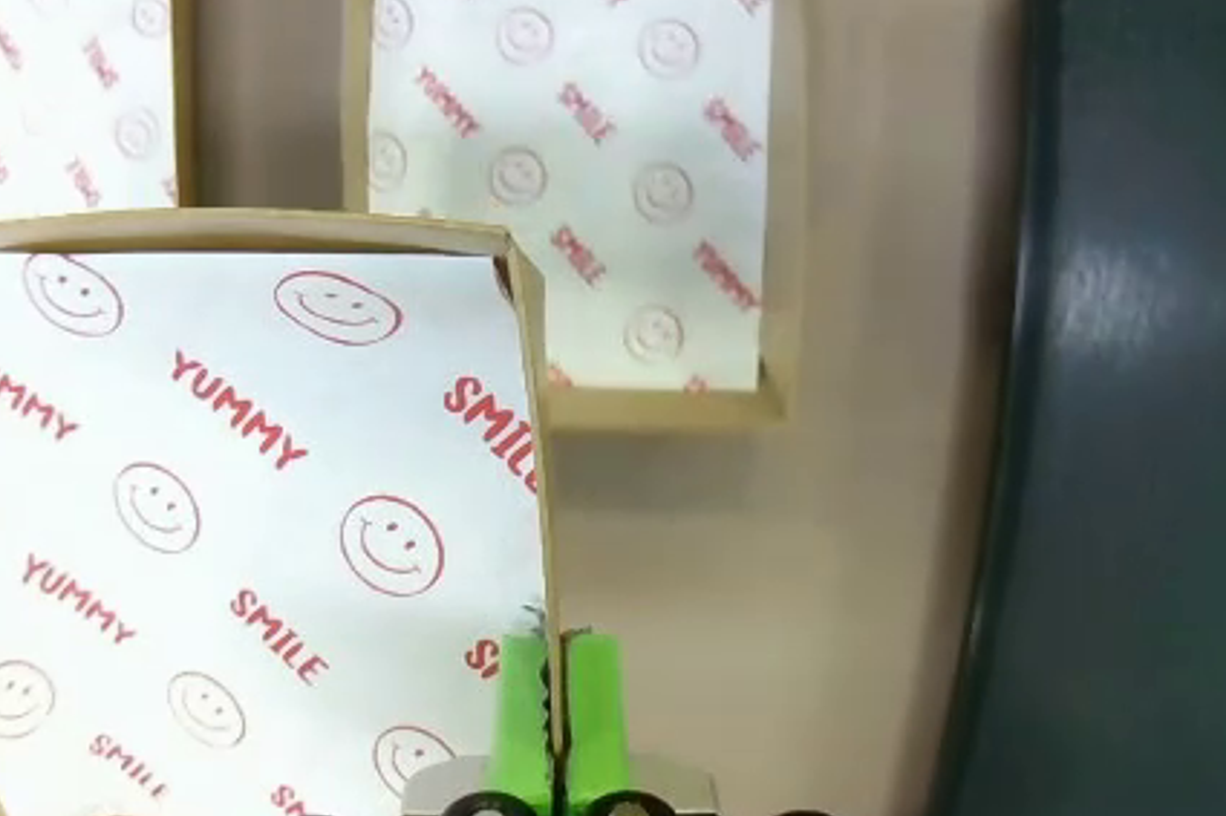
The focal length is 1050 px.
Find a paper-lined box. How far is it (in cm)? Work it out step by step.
Location: (578, 82)
Edge pixels: (344, 173), (803, 173)
Size in pixels = 803 − 344 = 459 px
Physical size ≈ 14.5 cm
Distance = focal length × physical size ÷ size in pixels = 1050 × 14.5 ÷ 459 = 33.2 cm
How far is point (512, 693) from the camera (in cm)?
13.1
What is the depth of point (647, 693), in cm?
35.4
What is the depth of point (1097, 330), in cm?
29.1
